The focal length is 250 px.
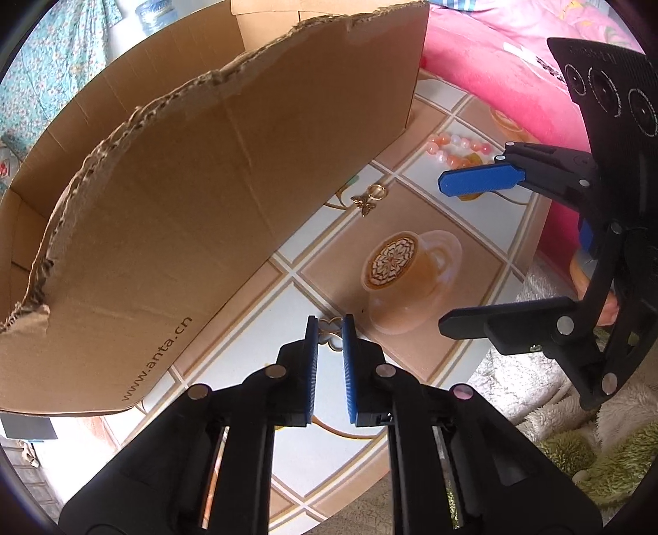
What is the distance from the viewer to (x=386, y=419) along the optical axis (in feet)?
0.204

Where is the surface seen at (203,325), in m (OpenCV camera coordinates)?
(-0.070, 0.035, 0.123)

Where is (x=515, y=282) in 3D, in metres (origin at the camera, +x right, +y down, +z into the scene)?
(0.117, 0.013, 0.128)

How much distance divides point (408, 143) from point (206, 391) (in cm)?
19.2

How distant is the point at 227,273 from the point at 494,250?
0.156 meters

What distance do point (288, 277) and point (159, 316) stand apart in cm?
7.1

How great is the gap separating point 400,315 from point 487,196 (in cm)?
10.9

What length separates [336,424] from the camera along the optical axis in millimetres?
108

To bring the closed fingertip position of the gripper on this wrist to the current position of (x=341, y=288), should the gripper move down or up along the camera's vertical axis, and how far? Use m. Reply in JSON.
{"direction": "up", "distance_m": 0.021}

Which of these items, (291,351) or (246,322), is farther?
(246,322)

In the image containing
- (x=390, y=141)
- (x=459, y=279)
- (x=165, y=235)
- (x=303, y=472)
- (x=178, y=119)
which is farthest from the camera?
(x=390, y=141)

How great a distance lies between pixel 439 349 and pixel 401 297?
0.116ft

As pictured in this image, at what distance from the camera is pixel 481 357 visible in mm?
115

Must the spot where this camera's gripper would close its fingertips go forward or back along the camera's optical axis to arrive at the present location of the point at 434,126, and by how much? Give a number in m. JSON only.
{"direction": "forward", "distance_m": 0.042}

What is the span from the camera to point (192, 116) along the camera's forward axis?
0.169 ft

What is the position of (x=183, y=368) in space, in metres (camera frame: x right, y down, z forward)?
(-0.085, 0.061, 0.119)

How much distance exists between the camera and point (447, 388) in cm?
11.0

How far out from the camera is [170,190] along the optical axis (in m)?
0.061

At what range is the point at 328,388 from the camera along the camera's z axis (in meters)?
0.115

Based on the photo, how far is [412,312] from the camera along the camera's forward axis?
12.7 centimetres

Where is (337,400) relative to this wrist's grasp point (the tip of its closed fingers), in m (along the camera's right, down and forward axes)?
(0.004, 0.034, -0.018)

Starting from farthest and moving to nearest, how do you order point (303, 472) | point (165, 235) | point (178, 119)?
1. point (303, 472)
2. point (165, 235)
3. point (178, 119)

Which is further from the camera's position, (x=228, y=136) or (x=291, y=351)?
(x=291, y=351)

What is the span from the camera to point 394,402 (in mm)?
61

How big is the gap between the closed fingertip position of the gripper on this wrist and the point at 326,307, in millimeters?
12

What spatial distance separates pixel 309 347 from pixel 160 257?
64 mm

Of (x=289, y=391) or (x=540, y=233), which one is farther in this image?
(x=540, y=233)
